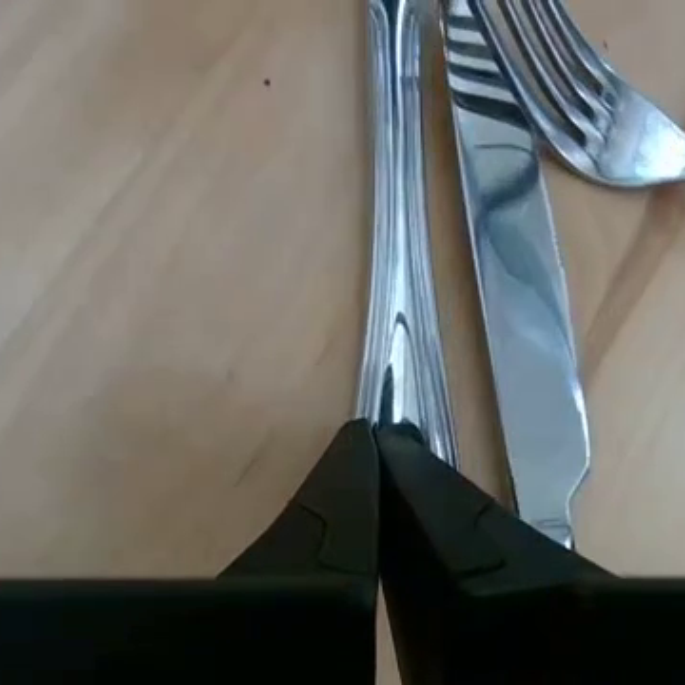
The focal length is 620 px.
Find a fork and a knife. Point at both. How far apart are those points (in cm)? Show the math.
Fork: at (613, 136), depth ≈ 12.6 cm
Knife: at (520, 269), depth ≈ 12.0 cm
Offset in the image plane ≈ 3.6 cm
Depth offset = 12.6 - 12.0 = 0.6 cm
Total distance = √(offset in the image plane² + depth offset²) = √(3.6² + 0.6²) = 3.6 cm
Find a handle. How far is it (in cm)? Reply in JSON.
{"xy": [402, 391], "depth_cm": 11.2}
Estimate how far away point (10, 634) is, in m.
0.04
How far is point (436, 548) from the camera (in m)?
0.07
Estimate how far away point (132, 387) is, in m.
0.10
